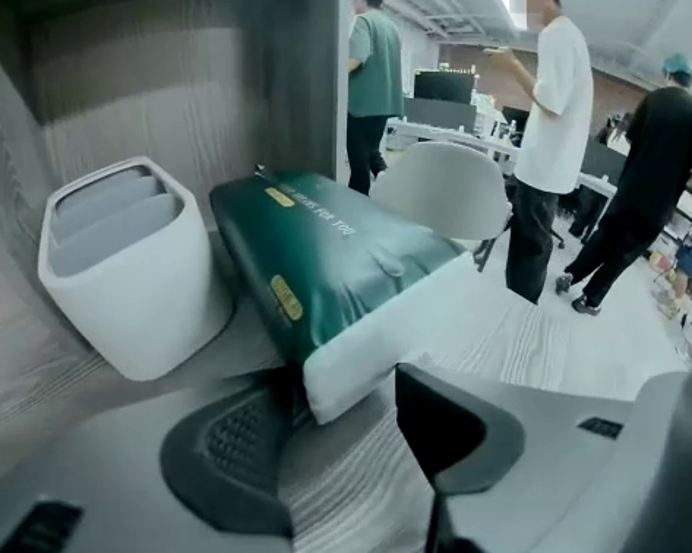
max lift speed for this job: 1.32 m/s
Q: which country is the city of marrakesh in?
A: marrakesh is in morocco.
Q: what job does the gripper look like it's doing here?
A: it seems to be picking up or placing the green and white bag.
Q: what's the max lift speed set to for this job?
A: the max lift speed is set to 1.32 m/s.
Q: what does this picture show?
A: a gripper is reaching toward a green and white bag lying next to a white rounded container on a wood-grain surface, with people standing in an office behind.
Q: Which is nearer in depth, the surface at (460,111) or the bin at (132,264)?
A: The bin at (132,264).
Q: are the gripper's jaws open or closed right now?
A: they look open
